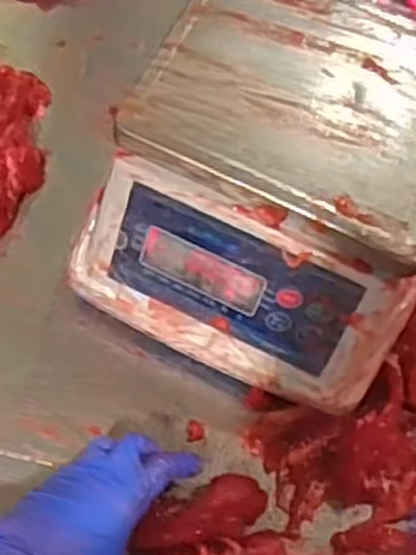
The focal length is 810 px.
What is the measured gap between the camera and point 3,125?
65.3 cm

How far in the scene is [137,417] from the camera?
0.580 metres

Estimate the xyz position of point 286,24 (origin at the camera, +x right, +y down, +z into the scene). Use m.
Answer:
(0.050, -0.160, 0.554)

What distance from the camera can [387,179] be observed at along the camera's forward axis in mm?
518

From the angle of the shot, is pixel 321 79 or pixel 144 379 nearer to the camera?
pixel 321 79

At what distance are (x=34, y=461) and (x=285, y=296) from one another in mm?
215

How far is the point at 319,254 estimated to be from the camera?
20.26 inches

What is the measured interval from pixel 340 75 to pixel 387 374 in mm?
206

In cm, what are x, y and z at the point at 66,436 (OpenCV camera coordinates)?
(-10.2, 11.5, 56.8)

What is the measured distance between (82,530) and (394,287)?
0.800 ft

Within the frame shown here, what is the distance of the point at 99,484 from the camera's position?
477mm

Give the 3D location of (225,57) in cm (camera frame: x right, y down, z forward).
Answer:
(1.0, -13.8, 54.1)

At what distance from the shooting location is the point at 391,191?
1.686 ft

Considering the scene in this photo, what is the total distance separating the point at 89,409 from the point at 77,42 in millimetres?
331

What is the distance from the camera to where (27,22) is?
0.739 meters

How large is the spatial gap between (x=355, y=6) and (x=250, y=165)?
0.143m

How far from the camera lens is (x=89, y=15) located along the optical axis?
0.744 meters

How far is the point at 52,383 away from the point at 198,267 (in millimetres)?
143

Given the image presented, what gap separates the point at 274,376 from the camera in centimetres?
55.5
